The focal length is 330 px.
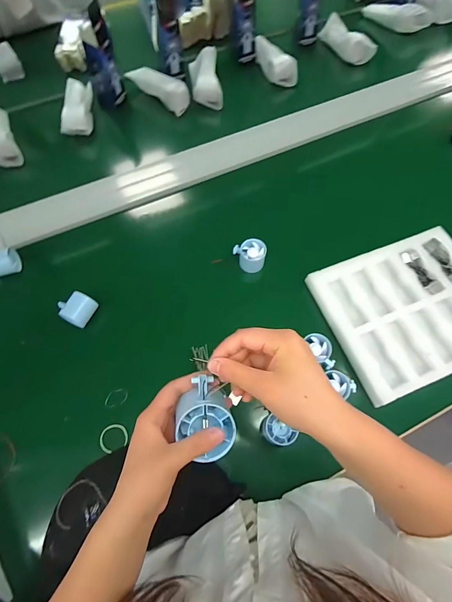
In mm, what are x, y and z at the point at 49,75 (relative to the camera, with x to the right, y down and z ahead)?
(-658, -842, 1220)

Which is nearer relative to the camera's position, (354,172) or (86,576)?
(86,576)

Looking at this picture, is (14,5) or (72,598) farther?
(14,5)

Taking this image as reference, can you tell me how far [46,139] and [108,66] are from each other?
0.40 metres

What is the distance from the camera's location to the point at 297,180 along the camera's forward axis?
1013 millimetres

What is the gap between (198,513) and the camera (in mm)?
508

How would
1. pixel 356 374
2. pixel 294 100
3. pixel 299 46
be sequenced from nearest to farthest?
pixel 356 374, pixel 299 46, pixel 294 100

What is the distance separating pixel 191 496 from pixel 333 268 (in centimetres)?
50.5

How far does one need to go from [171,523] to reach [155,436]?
295 millimetres

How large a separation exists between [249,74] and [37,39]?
0.76 metres

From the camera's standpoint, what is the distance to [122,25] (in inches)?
44.29

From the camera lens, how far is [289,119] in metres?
0.96

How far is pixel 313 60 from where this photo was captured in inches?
43.26

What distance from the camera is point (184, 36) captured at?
1.03 meters

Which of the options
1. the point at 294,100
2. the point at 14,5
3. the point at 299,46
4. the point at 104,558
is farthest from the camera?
the point at 294,100

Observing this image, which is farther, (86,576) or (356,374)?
(356,374)

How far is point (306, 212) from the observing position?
107.0 centimetres

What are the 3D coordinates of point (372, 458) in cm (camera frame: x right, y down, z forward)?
(11.1, 11.9, 24.6)

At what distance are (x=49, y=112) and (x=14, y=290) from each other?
0.65m

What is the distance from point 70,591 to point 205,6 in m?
1.35

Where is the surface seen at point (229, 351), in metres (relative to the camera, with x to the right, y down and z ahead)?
(0.003, 0.043, 0.276)

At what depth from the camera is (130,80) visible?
3.140ft

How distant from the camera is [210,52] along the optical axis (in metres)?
0.98
